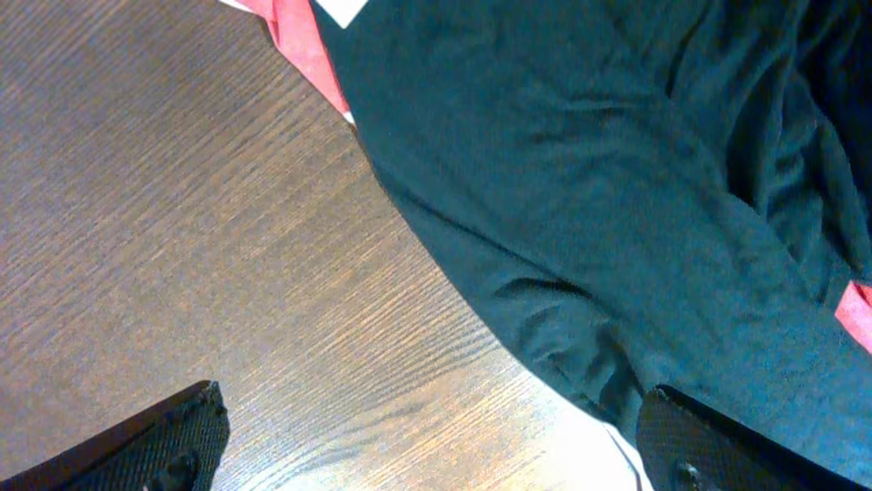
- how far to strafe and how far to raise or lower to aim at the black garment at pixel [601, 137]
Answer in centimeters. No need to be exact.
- 9 cm to the right, 2 cm up
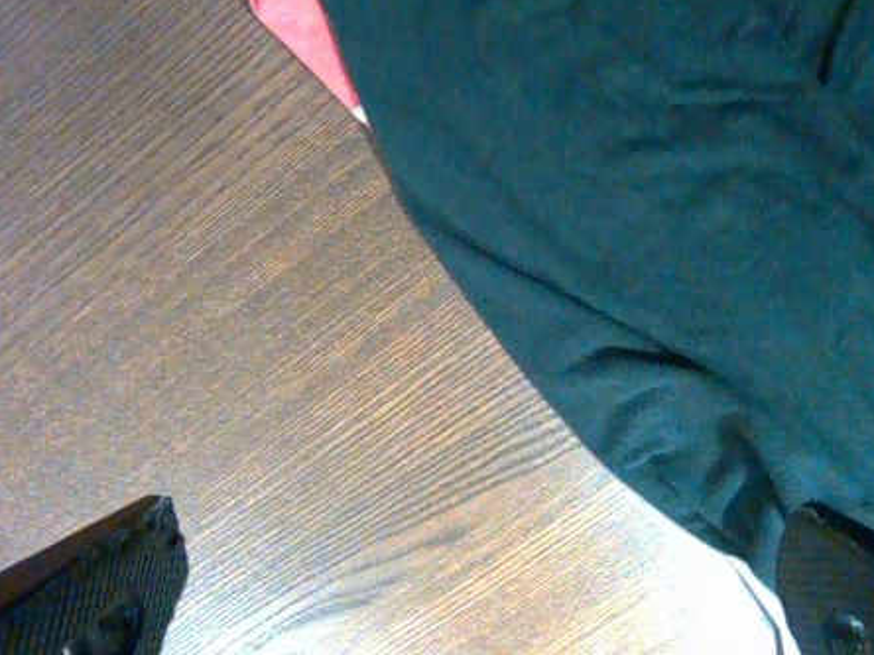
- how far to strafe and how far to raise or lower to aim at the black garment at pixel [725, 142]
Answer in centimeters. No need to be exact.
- 9 cm to the right, 2 cm up
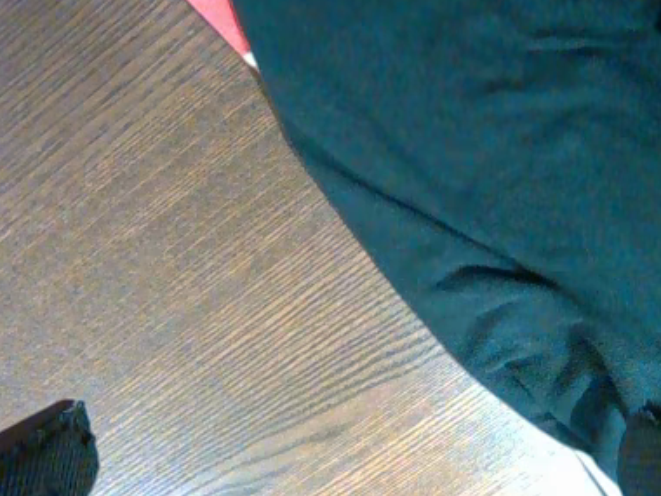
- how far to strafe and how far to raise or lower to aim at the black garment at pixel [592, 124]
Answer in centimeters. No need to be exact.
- 10 cm to the right, 1 cm up
